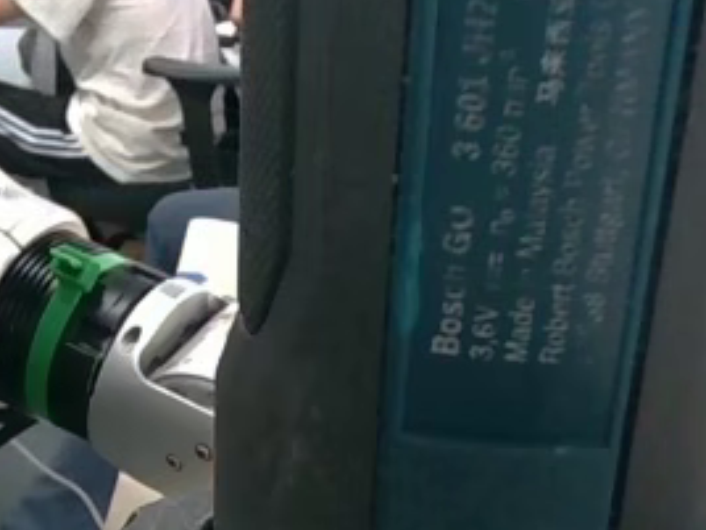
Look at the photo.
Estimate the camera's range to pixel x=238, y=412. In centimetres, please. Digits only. 6.9
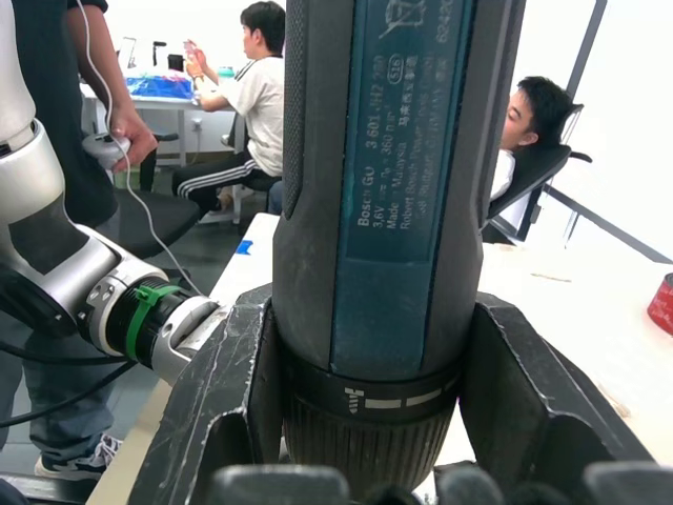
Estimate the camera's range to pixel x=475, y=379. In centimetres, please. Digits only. 7.6
